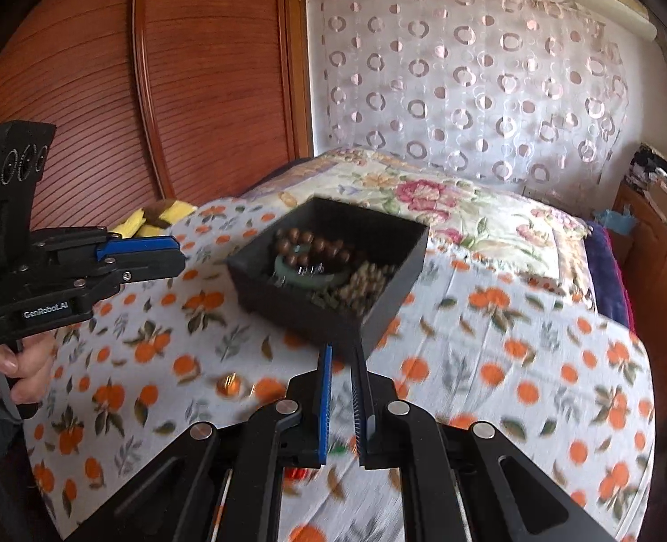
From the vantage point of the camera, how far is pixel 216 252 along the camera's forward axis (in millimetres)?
319

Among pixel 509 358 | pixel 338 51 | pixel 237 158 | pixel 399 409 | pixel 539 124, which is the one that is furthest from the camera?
pixel 338 51

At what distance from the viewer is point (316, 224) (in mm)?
294

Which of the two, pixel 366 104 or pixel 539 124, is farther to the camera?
pixel 366 104

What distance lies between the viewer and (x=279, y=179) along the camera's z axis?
1.030 metres

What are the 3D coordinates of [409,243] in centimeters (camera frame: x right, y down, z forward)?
(6.9, -2.6, 24.3)

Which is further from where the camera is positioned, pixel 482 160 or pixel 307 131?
pixel 307 131

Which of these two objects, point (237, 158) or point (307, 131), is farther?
point (307, 131)

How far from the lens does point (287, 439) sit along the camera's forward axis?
0.067 metres

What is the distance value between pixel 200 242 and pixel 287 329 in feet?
0.695

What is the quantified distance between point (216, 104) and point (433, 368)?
107.9 cm

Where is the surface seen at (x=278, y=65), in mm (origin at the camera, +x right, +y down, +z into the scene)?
(-255, -950, 990)

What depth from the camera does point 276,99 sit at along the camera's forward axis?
1.074 metres

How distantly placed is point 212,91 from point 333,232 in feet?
3.003

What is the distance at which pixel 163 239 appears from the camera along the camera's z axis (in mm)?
154

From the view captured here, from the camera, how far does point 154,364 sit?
197 mm

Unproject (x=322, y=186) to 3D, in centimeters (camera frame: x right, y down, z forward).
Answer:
(-4.4, -32.9, 103.8)

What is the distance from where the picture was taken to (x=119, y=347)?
210 mm

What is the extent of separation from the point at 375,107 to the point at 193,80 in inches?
58.66

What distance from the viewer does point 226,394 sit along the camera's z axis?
178 mm

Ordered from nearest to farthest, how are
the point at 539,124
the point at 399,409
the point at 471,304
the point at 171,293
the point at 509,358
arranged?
the point at 399,409 → the point at 509,358 → the point at 471,304 → the point at 171,293 → the point at 539,124

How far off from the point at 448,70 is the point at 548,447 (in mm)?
2035

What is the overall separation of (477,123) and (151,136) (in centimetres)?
185.7
